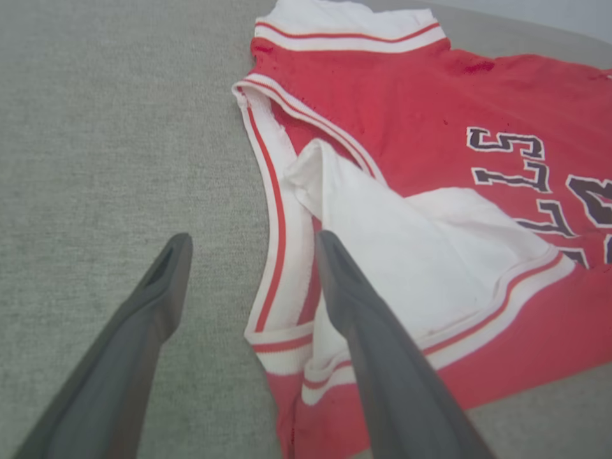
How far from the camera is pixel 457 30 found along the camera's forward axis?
0.35 metres

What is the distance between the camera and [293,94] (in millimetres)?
201

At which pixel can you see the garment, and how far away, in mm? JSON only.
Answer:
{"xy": [403, 108], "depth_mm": 229}

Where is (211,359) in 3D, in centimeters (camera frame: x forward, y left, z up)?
(12.9, 3.9, -5.4)

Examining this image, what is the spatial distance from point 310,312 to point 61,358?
0.10 meters

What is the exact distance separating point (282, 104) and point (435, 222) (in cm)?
11.1

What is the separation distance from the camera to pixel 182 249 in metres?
0.09

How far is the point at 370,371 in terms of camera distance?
6.7 centimetres

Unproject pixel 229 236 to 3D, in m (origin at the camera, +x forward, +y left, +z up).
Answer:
(0.152, 0.038, -0.003)

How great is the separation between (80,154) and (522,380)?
9.73 inches

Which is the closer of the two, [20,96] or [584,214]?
[20,96]

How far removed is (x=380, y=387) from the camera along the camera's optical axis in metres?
0.06

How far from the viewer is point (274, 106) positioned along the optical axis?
19.7 cm

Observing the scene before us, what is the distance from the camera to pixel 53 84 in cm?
16.9

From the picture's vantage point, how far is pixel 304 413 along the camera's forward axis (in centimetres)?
12.1

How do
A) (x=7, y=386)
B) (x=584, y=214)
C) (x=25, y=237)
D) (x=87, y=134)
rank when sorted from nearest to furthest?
(x=7, y=386) → (x=25, y=237) → (x=87, y=134) → (x=584, y=214)

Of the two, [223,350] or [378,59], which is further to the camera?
[378,59]

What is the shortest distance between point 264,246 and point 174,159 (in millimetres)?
70
